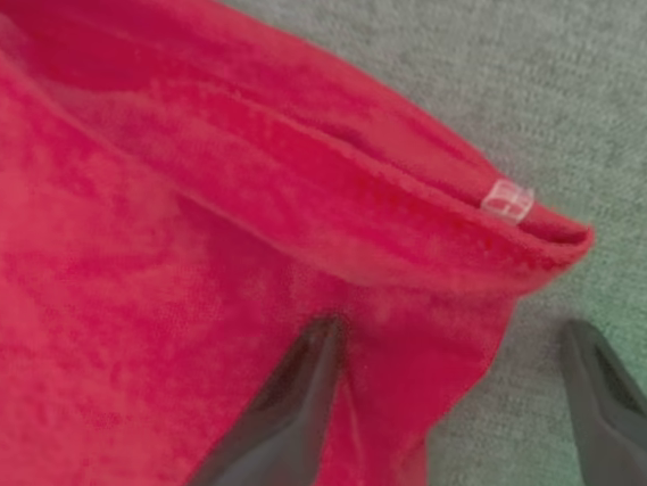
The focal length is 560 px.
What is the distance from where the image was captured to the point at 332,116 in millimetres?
109

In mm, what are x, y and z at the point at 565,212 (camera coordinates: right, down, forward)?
(48, -6, 105)

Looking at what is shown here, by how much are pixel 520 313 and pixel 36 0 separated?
114 millimetres

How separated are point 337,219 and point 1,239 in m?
0.07

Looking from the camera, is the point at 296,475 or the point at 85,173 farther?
the point at 85,173

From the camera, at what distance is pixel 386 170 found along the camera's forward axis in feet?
0.34

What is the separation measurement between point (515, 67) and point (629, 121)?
0.083 feet

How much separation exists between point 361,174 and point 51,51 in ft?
0.22

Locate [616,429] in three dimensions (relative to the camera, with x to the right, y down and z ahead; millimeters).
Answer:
(41, 26, 73)

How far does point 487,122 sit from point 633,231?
3.7 cm

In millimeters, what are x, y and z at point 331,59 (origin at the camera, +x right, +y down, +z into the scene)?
(2, -35, 108)

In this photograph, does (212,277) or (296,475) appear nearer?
(296,475)

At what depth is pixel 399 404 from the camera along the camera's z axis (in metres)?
0.11

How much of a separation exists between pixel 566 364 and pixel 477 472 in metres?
0.03

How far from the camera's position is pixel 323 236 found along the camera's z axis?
10.9 centimetres

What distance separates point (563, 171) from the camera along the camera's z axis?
0.11 metres

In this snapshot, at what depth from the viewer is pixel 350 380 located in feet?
0.36

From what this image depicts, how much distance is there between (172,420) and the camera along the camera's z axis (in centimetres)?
11.9

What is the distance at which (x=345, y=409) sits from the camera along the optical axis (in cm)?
10.9

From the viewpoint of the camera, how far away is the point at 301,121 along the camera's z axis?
0.11 m
